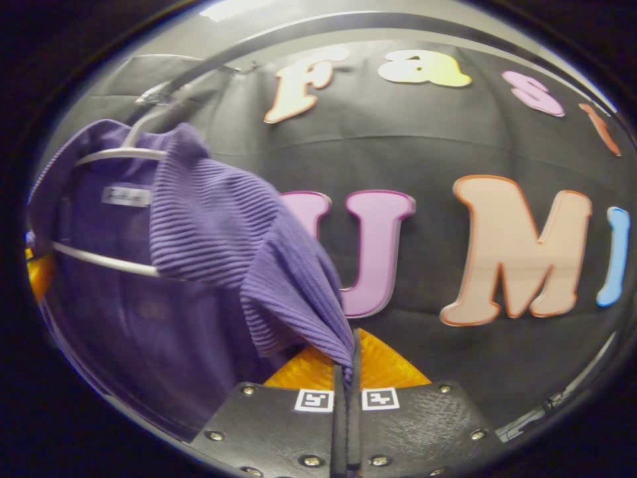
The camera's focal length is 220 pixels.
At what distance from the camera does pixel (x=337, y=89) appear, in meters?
0.44 meters
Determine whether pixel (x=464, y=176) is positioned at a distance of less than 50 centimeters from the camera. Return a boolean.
true
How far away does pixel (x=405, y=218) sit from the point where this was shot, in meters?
0.36 meters
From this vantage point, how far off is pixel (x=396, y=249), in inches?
15 inches
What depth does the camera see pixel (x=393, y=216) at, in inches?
14 inches
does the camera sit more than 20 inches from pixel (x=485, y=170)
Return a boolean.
false
